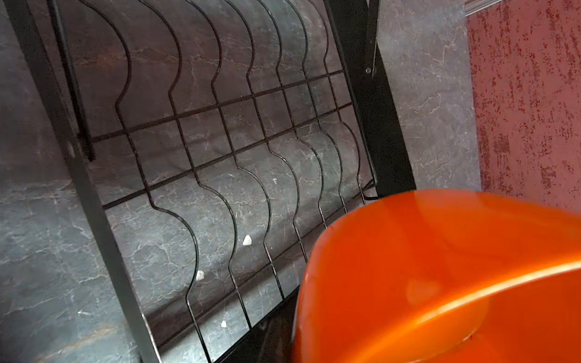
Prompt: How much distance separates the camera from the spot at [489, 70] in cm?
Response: 71.6 centimetres

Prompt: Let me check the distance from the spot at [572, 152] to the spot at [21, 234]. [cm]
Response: 83.4 centimetres

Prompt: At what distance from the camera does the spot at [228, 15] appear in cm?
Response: 27.3 centimetres

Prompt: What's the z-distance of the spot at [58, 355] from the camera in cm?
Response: 18.9 centimetres

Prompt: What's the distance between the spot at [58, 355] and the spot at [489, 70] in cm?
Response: 87.6 centimetres

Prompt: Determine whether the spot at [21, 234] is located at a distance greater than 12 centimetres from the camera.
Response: Yes

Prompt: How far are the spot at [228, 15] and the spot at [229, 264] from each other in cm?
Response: 20.4 centimetres

